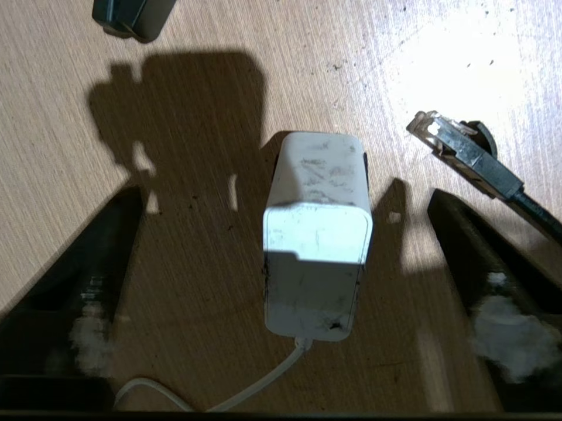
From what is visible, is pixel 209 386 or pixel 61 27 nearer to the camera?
pixel 61 27

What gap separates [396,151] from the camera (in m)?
0.155

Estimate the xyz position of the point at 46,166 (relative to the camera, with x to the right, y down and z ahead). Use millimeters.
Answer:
(-114, -21, 177)

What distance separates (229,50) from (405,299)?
13.0cm

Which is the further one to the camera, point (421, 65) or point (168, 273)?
point (168, 273)

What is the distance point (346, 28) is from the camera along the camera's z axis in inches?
5.73

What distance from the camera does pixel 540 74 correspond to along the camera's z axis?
5.60 inches

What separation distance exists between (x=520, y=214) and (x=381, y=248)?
0.178 ft

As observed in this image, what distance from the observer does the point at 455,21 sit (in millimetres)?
141

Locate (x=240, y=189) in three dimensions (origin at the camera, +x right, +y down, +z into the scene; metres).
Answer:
(-0.018, -0.009, 0.168)

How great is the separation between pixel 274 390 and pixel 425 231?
11.0 cm

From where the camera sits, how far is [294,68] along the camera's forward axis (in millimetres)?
152

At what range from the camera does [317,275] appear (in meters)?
0.108

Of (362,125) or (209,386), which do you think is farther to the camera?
(209,386)

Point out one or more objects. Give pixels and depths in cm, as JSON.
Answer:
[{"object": "adapter", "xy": [315, 233], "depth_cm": 10.1}]

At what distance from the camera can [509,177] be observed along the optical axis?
14.3 cm

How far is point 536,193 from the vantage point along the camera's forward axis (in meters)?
0.154

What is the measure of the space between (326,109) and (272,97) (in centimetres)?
2.2
